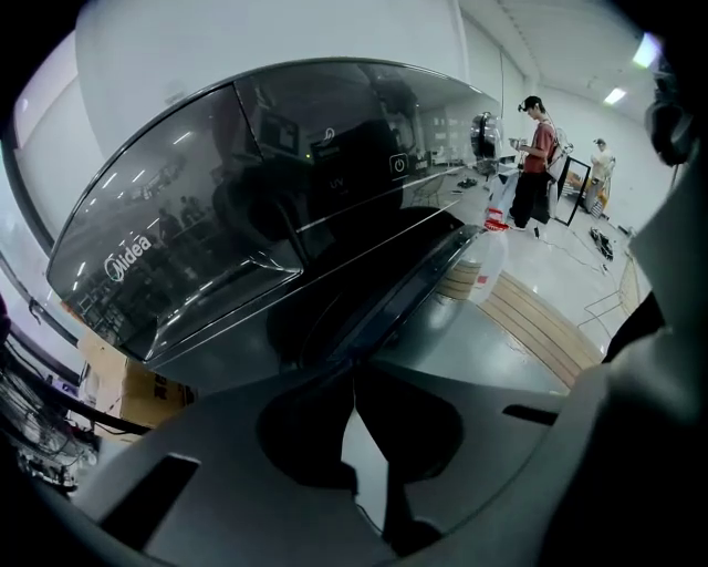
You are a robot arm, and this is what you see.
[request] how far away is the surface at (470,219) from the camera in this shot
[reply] 240 mm
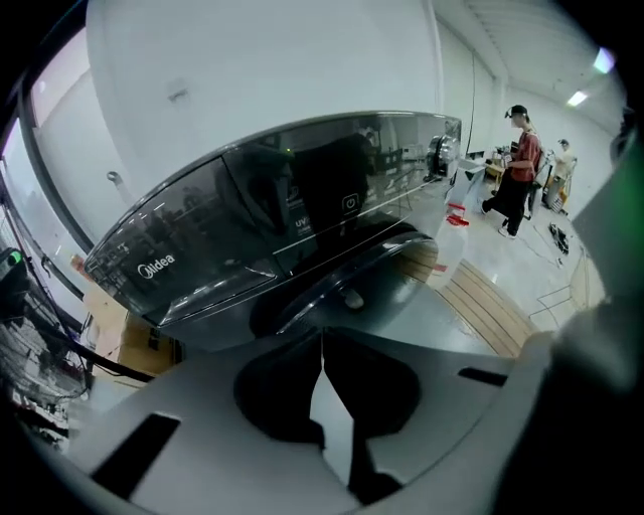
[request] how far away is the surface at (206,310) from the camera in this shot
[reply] 144 mm
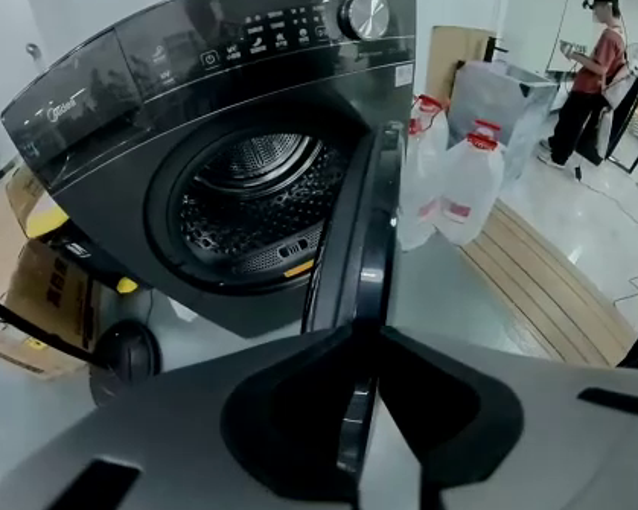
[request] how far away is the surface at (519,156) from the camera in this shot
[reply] 1063 mm
